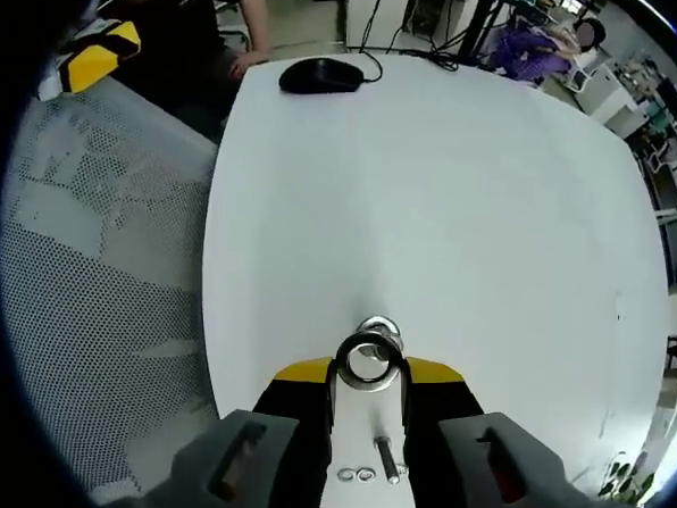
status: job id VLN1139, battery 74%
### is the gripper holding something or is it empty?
it's holding a metal ring between its fingers.

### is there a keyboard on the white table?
no, i don't see one

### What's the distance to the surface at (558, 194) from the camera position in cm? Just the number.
23.0

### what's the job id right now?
it's VLN1139

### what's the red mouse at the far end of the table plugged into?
the mouse is actually black, and i can't see where its cable ends.

